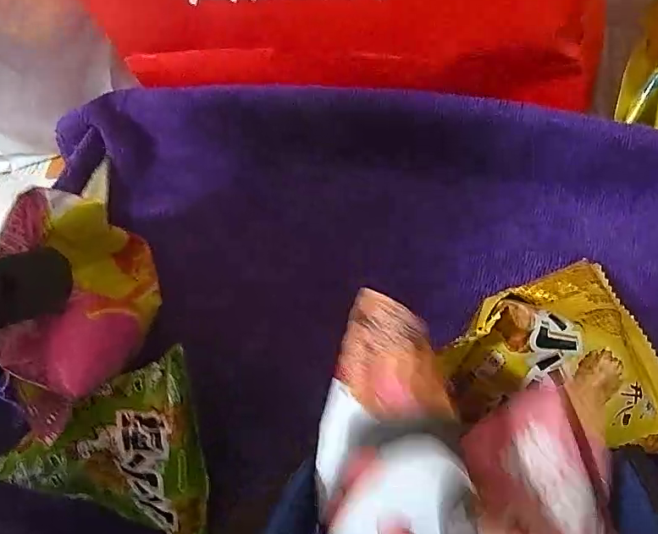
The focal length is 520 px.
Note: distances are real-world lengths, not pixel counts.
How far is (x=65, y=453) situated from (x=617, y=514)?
0.488ft

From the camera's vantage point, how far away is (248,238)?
21.5 centimetres

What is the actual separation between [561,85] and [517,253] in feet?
0.205

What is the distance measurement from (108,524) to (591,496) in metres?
0.171

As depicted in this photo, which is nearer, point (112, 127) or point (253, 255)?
point (253, 255)

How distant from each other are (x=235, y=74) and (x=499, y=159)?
0.124m

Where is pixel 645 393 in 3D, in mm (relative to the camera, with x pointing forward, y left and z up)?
(121, -86, -34)

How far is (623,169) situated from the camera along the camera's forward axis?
0.519ft

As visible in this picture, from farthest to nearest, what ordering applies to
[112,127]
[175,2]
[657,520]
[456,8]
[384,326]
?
[112,127] → [175,2] → [456,8] → [384,326] → [657,520]

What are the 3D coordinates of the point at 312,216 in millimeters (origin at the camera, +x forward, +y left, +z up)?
(209, 7, 20)

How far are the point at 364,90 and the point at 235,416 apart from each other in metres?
0.130

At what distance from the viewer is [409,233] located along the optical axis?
191 mm

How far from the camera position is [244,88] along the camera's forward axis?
0.717 feet

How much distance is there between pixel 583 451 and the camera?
0.280 ft

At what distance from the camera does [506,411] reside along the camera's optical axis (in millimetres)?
95

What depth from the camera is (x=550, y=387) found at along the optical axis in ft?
0.305

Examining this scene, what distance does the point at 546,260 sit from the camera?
170mm

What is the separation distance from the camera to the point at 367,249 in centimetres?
19.4

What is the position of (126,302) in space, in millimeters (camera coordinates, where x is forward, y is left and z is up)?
(151, 63, -9)

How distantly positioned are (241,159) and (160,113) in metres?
0.054

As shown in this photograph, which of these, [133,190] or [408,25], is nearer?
[408,25]

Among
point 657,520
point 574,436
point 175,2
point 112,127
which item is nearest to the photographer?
point 657,520
